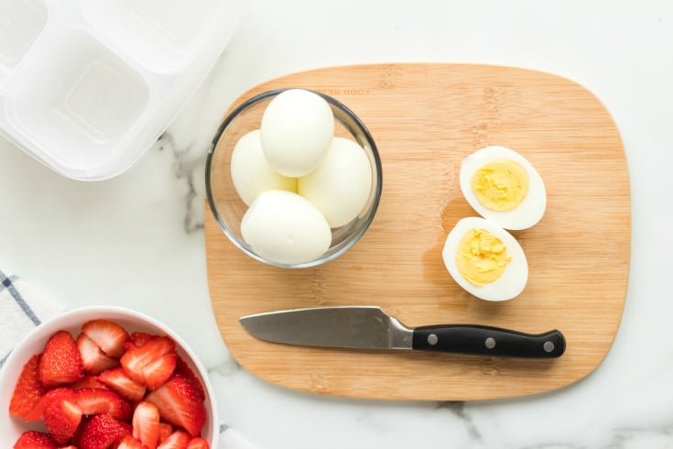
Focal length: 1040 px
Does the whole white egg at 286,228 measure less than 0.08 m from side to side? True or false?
true
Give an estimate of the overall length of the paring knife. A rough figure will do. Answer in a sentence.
Measured end to end, the paring knife is approximately 0.20 m.
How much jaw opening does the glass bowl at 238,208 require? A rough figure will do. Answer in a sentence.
The true width of the glass bowl at 238,208 is 0.10 m.
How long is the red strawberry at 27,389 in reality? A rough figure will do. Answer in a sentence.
The estimated length of the red strawberry at 27,389 is 0.04 m.
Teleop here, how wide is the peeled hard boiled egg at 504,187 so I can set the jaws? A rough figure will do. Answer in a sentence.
The peeled hard boiled egg at 504,187 measures 0.04 m across.
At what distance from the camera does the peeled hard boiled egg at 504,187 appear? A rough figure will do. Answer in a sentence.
The peeled hard boiled egg at 504,187 has a depth from the camera of 0.61 m.
